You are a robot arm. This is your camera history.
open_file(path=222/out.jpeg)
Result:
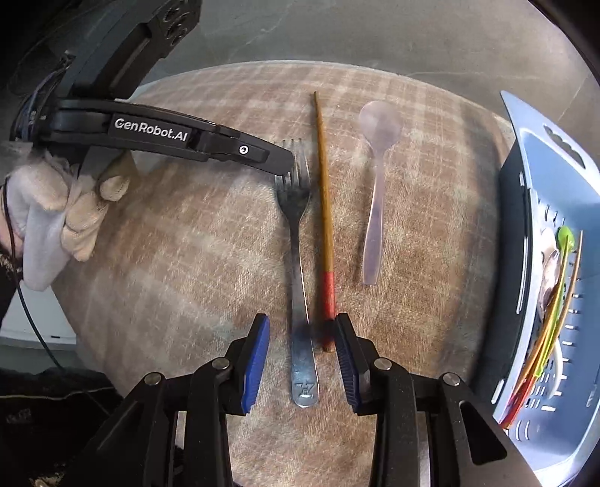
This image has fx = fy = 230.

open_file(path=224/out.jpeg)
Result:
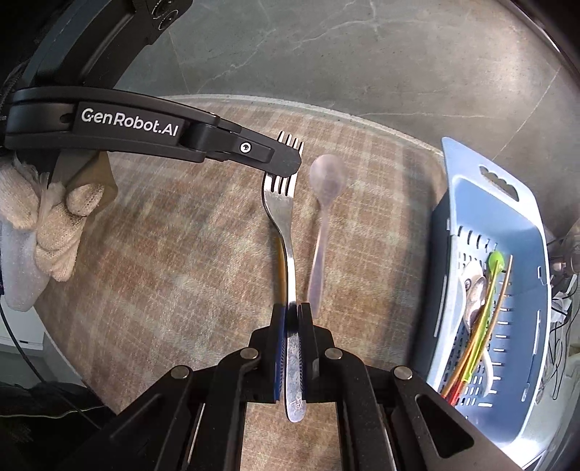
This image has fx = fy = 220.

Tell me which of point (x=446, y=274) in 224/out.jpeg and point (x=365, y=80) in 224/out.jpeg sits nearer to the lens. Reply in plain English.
Between point (x=446, y=274) in 224/out.jpeg and point (x=365, y=80) in 224/out.jpeg, the lens is nearest to point (x=446, y=274) in 224/out.jpeg.

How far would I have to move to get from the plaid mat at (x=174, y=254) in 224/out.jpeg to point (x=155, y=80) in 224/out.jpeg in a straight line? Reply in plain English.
As the crow flies, the plaid mat at (x=174, y=254) in 224/out.jpeg to point (x=155, y=80) in 224/out.jpeg is 431 mm.

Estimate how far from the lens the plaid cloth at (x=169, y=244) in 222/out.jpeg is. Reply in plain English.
Measured from the camera, the plaid cloth at (x=169, y=244) in 222/out.jpeg is 162 mm away.

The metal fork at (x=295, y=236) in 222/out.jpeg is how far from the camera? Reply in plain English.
The picture puts the metal fork at (x=295, y=236) in 222/out.jpeg at a depth of 148 mm.

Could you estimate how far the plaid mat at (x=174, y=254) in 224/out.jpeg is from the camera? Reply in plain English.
The plaid mat at (x=174, y=254) in 224/out.jpeg appears at a camera distance of 181 mm.

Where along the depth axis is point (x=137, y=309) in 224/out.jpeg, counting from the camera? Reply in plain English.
The camera sees point (x=137, y=309) in 224/out.jpeg at a depth of 163 mm.

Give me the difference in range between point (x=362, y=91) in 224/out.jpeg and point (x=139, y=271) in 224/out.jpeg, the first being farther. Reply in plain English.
How much farther point (x=362, y=91) in 224/out.jpeg is than point (x=139, y=271) in 224/out.jpeg from the camera: 85 mm.

